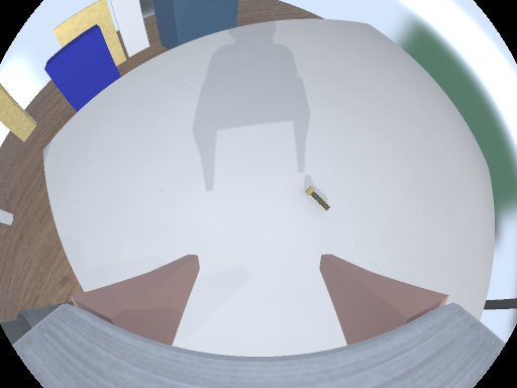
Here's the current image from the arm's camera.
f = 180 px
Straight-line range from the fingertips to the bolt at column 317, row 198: 7.9 cm.
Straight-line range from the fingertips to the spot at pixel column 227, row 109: 14.7 cm.
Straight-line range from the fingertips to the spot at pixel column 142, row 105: 20.0 cm.
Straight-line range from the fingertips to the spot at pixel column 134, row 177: 12.9 cm.
